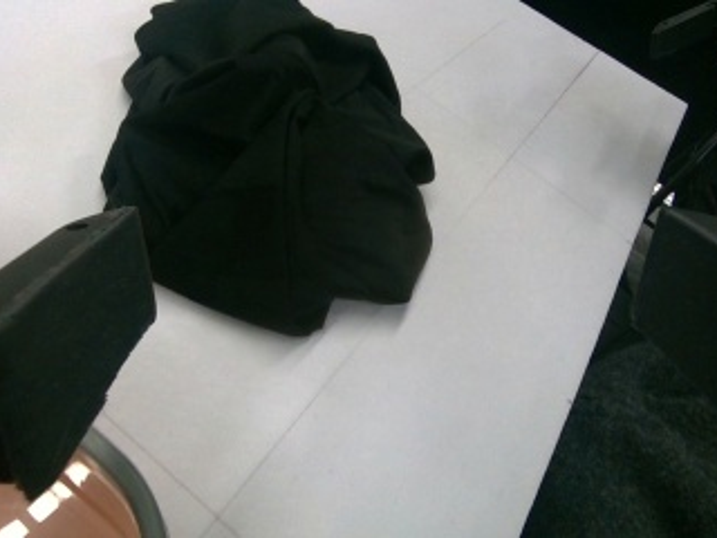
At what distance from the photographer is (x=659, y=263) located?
84 millimetres

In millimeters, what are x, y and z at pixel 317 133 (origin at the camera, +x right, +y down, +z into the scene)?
(-21, -67, 241)

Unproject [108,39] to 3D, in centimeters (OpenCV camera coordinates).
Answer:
(-15.9, -14.6, 30.7)

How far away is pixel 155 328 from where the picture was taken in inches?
8.39

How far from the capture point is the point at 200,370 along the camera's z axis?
208 mm

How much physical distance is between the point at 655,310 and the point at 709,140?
104.0 centimetres

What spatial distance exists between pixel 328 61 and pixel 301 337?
18.1 centimetres

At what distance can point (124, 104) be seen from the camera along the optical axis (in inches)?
11.06

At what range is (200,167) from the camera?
0.770ft

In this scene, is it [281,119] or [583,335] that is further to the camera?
[583,335]

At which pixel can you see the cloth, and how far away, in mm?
(269, 158), 218 mm

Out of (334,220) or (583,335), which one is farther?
(583,335)

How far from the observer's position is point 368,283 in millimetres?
234

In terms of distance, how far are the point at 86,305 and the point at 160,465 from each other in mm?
141

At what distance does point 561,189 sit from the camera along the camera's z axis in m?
0.36

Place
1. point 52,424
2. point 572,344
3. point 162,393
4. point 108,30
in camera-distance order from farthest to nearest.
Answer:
point 108,30 → point 572,344 → point 162,393 → point 52,424

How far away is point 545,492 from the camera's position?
252 millimetres

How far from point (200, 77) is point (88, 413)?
19.3cm
